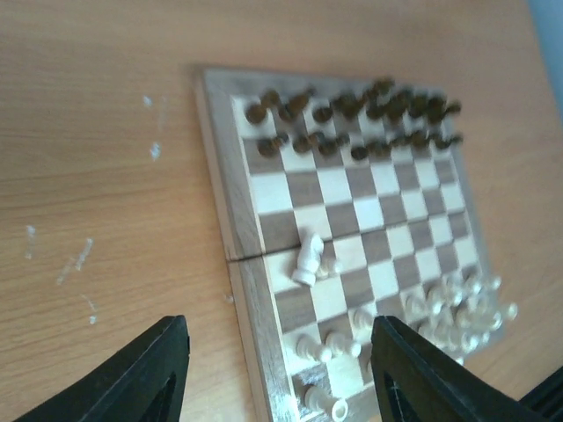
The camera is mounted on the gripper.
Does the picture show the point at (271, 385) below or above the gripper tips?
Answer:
Below.
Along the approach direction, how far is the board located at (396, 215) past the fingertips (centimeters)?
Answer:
21.8 centimeters.
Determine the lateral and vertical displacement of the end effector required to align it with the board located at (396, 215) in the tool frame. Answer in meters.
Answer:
Right: 0.108 meters, then down: 0.066 meters.
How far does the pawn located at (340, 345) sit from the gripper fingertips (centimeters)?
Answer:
17.2 centimeters.
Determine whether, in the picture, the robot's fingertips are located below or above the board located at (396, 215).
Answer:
Below.
